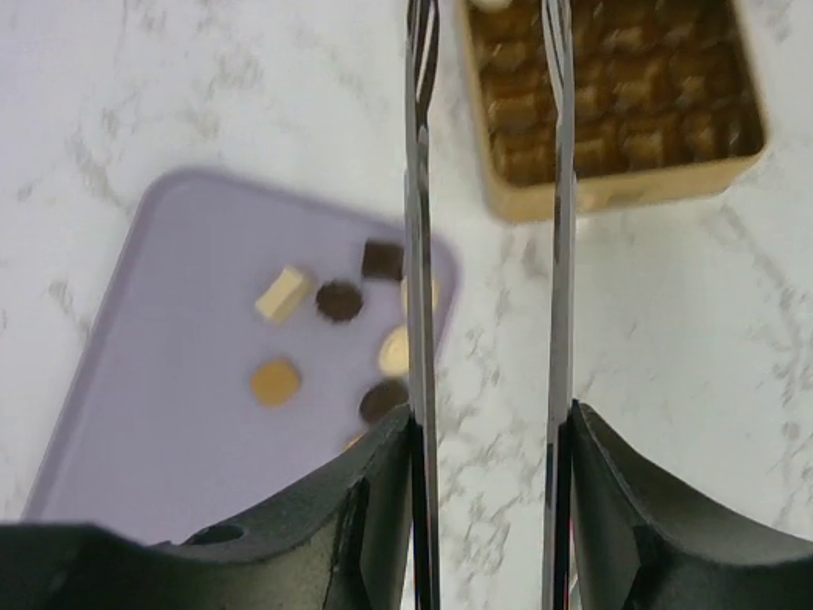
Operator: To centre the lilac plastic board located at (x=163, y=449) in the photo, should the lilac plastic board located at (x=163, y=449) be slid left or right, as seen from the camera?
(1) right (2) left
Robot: (1)
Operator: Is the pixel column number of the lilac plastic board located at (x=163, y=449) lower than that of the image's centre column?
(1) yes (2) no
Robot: (1)
